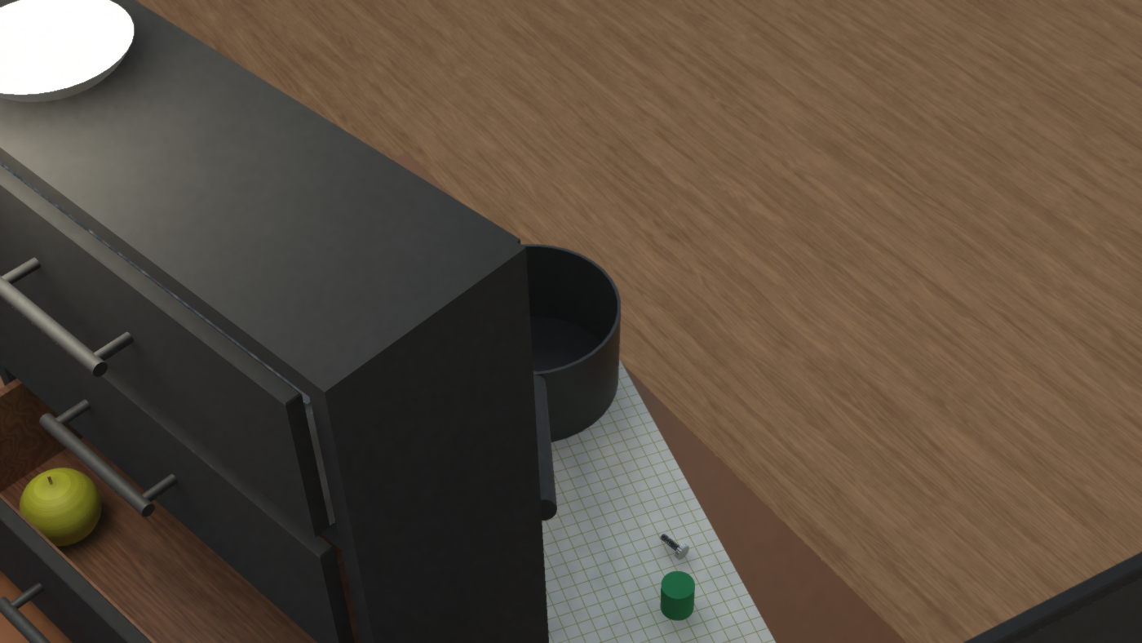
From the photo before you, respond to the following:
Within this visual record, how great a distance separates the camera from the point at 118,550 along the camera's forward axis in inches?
52.37

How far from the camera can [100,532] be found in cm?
134.4

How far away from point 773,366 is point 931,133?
2.259 feet

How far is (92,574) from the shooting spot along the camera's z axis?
131.3 centimetres

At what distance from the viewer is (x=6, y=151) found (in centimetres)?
103.1

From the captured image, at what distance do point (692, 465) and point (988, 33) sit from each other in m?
2.020

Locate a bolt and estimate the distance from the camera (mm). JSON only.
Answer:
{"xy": [678, 548], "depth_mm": 1325}

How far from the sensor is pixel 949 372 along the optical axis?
2498 mm

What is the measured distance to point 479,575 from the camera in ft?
3.635

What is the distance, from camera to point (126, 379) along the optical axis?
1.075m

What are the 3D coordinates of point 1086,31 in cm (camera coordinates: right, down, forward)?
(103.7, -58.3, 315.4)

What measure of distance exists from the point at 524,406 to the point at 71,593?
0.390 metres

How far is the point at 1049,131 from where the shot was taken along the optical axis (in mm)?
2927

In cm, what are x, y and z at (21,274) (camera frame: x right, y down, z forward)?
(-37.2, -3.2, 106.3)

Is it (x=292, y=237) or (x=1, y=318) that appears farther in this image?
(x=1, y=318)

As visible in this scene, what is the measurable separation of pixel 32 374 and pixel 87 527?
0.153 meters

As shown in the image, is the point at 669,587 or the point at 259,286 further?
the point at 669,587

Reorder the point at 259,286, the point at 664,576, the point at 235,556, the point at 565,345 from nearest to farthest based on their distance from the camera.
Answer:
the point at 259,286 → the point at 235,556 → the point at 664,576 → the point at 565,345
